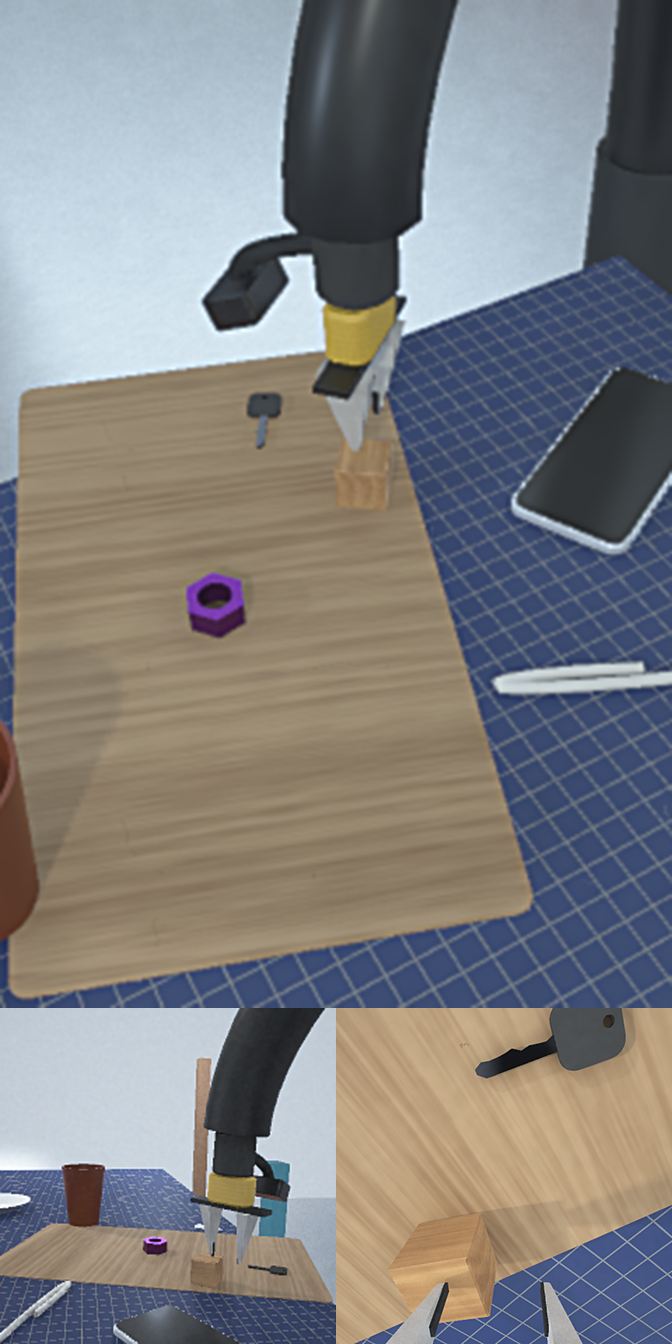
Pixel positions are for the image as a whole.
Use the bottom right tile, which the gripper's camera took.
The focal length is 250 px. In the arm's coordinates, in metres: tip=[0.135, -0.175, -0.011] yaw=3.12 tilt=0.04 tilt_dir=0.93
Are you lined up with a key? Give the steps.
Key: pixel (569, 1038)
Going straight down, the gripper lands at: (501, 1233)
Error right in the image ≈ 0.027 m
Error up in the image ≈ 0.085 m
Image right, in the arm's axes = (cos(yaw), sin(yaw)) = (cos(3.12), sin(3.12)) = (-1.000, 0.022)
Image up, in the arm's axes = (-sin(yaw), cos(yaw)) = (-0.022, -1.000)
Move = error right × image right + error up × image up = 0.027 × (-1.000, 0.022) + 0.085 × (-0.022, -1.000) = (-0.029, -0.084) m
Goal = tip + move = (0.135, -0.175) + (-0.029, -0.084) = (0.106, -0.259) m
Distance to move = √((-0.029)² + (-0.084)²) = 0.089 m
Lined up (within 0.02 m)? 0.089 ≥ 0.02, so no
